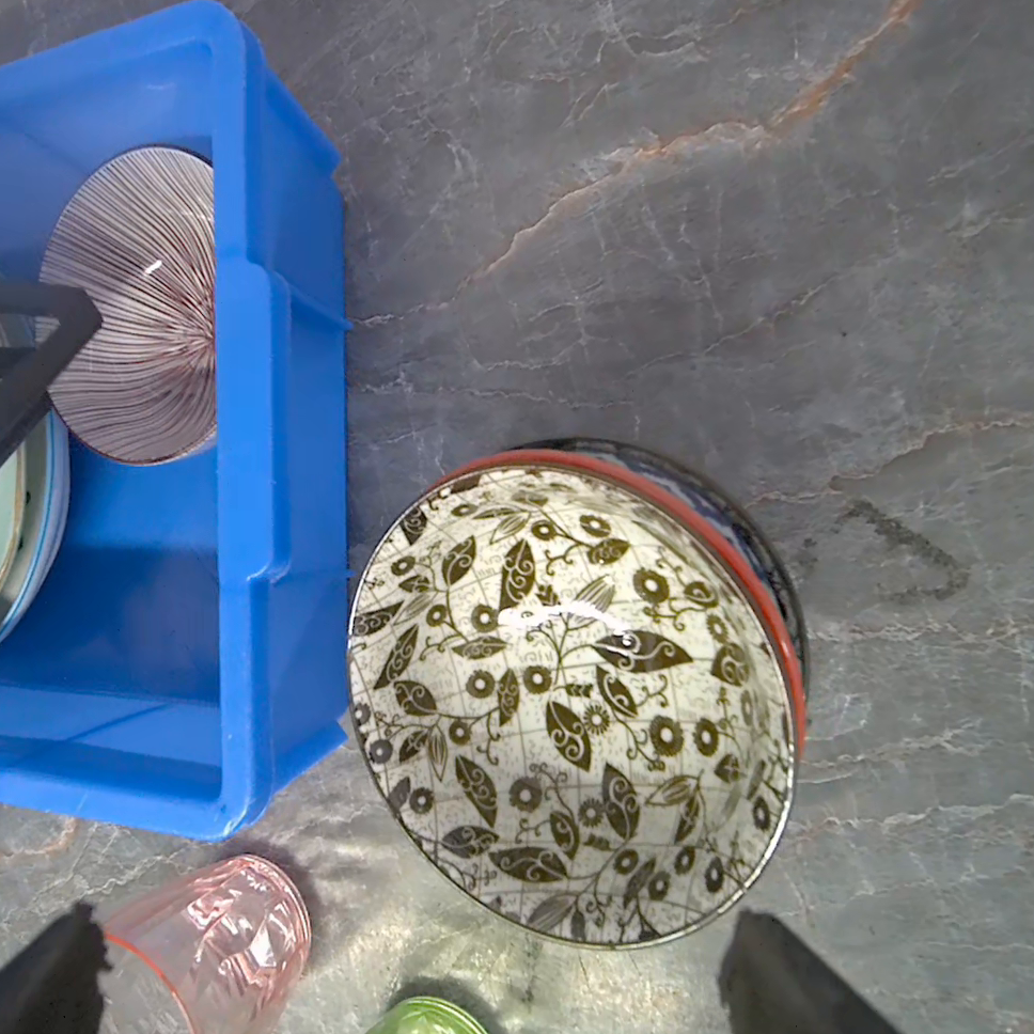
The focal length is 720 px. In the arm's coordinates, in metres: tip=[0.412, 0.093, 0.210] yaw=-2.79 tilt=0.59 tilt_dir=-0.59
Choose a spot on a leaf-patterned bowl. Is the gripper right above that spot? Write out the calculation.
Leaf-patterned bowl: pixel (575, 714)
Where the gripper would land: (570, 715)
Offset right in the picture ≈ 0.001 m
Offset up in the picture ≈ 0.001 m
Picture right, in the arm's axes = (cos(yaw), sin(yaw)) = (cos(-2.79), sin(-2.79)) = (-0.939, -0.344)
Picture up, in the arm's axes = (-sin(yaw), cos(yaw)) = (0.344, -0.939)
Move = offset right × picture right + offset up × picture up = 0.001 × (-0.939, -0.344) + 0.001 × (0.344, -0.939) = (-0.001, -0.001) m
Goal = tip + move = (0.412, 0.093) + (-0.001, -0.001) = (0.411, 0.092) m
Length of the move = √((-0.001)² + (-0.001)²) = 0.001 m
Lined up (within 0.02 m)? 0.001 < 0.02, so yes
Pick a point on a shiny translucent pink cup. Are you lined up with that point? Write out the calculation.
Shiny translucent pink cup: pixel (212, 940)
Where the gripper would land: (570, 715)
Offset right in the picture ≈ -0.132 m
Offset up in the picture ≈ -0.088 m
Picture right, in the arm's axes = (cos(yaw), sin(yaw)) = (cos(-2.79), sin(-2.79)) = (-0.939, -0.344)
Picture up, in the arm's axes = (-sin(yaw), cos(yaw)) = (0.344, -0.939)
Move = offset right × picture right + offset up × picture up = -0.132 × (-0.939, -0.344) + (-0.088) × (0.344, -0.939) = (0.094, 0.128) m
Goal = tip + move = (0.412, 0.093) + (0.094, 0.128) = (0.506, 0.221) m
Length of the move = √(0.094² + 0.128²) = 0.159 m
Lined up (within 0.02 m)? 0.159 ≥ 0.02, so no
